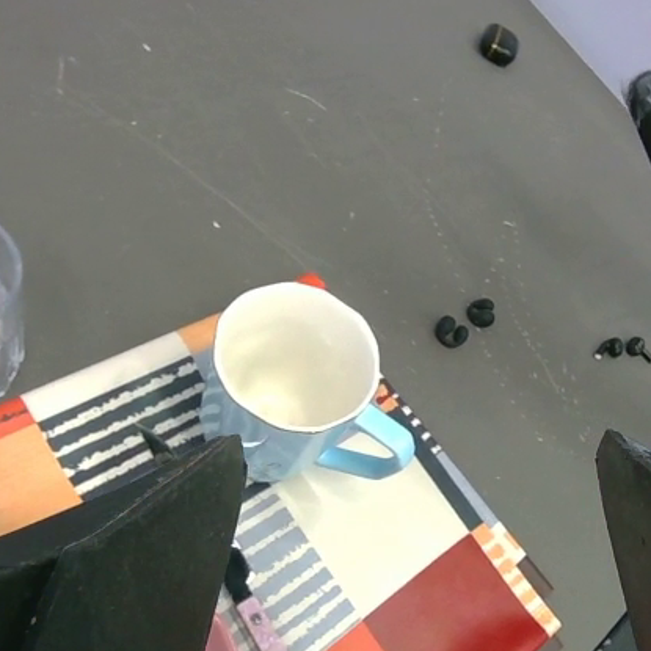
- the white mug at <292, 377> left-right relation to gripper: left
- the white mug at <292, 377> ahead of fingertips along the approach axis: 0.107 meters
